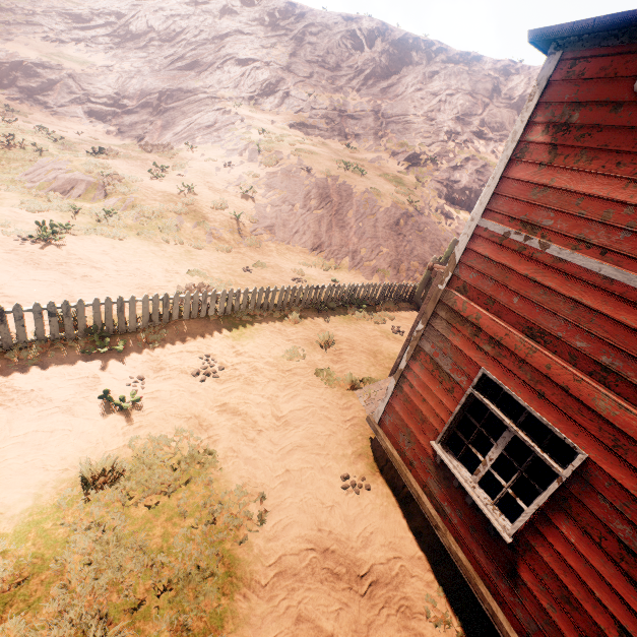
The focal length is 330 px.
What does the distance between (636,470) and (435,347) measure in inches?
102

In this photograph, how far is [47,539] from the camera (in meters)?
4.13

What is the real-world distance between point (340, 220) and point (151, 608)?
55.7ft

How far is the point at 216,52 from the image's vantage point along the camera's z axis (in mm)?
35055

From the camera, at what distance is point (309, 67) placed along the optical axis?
1402 inches

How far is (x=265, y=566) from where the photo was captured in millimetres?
4556

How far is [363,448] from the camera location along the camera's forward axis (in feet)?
21.6

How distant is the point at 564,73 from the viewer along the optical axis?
3677 mm

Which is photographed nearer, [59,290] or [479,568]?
[479,568]

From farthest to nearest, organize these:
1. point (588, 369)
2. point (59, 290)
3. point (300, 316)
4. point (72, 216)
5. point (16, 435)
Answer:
point (72, 216) > point (300, 316) > point (59, 290) > point (16, 435) > point (588, 369)

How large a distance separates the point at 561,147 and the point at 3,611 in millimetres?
7967

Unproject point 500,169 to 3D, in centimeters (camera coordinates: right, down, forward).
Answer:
(241, -198, 428)

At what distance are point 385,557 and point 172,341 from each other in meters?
6.41

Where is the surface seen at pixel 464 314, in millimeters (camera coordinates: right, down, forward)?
(2107, -61, 4678)

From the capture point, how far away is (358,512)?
5.58 meters

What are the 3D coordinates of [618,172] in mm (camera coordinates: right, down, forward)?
(2959, -1446, 3191)

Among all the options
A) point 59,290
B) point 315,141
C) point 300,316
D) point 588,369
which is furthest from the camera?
point 315,141

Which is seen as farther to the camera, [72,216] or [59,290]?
[72,216]

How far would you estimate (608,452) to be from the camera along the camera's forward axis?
3161mm

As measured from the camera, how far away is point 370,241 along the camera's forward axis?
17405mm

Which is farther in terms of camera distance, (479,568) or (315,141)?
(315,141)

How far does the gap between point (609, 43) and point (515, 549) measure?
564 centimetres

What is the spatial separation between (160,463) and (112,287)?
5966 millimetres
